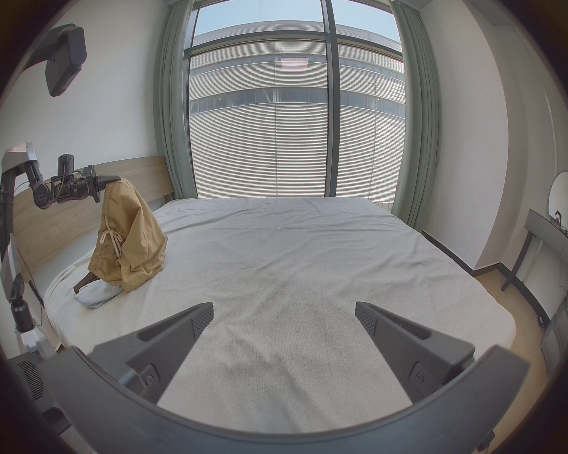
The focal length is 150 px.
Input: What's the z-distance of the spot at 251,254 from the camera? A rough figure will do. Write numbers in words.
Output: Five hundred seventy-eight millimetres
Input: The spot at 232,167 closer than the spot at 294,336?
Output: No
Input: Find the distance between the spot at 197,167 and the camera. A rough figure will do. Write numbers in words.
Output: One thousand four hundred eighteen millimetres
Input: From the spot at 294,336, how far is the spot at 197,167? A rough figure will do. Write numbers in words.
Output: One thousand six hundred eighty-six millimetres
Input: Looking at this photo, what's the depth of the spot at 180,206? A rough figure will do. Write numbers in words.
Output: One thousand one hundred eighty-eight millimetres
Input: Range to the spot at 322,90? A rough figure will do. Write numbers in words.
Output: One thousand one hundred twenty-eight millimetres
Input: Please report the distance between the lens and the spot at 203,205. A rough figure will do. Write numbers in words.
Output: One thousand one hundred eighty-four millimetres
